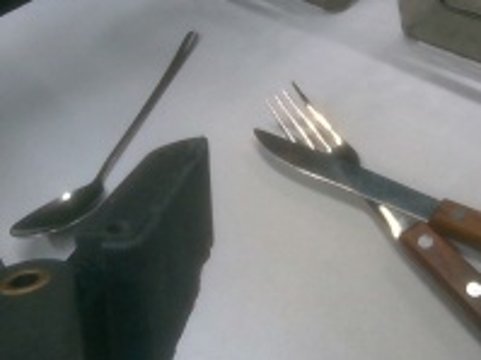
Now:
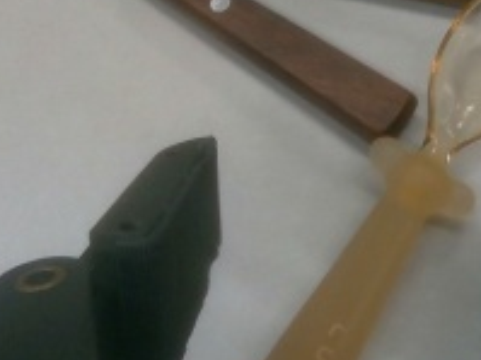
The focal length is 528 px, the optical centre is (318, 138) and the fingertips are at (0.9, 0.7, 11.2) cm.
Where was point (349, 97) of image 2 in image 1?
out of view
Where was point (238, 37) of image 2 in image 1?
out of view
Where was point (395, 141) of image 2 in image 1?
out of view
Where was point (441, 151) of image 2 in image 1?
out of view
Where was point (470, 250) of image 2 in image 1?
out of view
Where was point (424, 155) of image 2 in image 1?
out of view
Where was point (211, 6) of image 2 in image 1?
[467, 290]
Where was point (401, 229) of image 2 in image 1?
out of view
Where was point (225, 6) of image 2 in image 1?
[479, 293]
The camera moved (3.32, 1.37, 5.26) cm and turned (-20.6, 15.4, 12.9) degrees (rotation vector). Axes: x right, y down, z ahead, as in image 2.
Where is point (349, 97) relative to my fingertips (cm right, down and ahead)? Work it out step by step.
Same point in image 1: out of view, so can't triangulate
Depth ≈ 13.1 cm
Right of the camera = (x − centre x) × depth / focal length = (349 − 318) × 13.1 / 528 = 0.8 cm
Down from the camera = (y − centre y) × depth / focal length = (97 − 138) × 13.1 / 528 = -1.0 cm
Offset = (right, down, depth) − fingertips = (0.8, -1.0, 13.1) − (0.9, 0.7, 11.2) = (-0.1, -1.7, 1.9) cm
Between the fingers? no
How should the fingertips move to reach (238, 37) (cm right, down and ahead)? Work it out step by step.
Same point in image 1: out of view, so can't triangulate
Depth ≈ 14.2 cm
Right of the camera = (x − centre x) × depth / focal length = (238 − 318) × 14.2 / 528 = -2.2 cm
Down from the camera = (y − centre y) × depth / focal length = (37 − 138) × 14.2 / 528 = -2.7 cm
Offset = (right, down, depth) − fingertips = (-2.2, -2.7, 14.2) − (0.9, 0.7, 11.2) = (-3.1, -3.4, 3.0) cm
Between the fingers? no
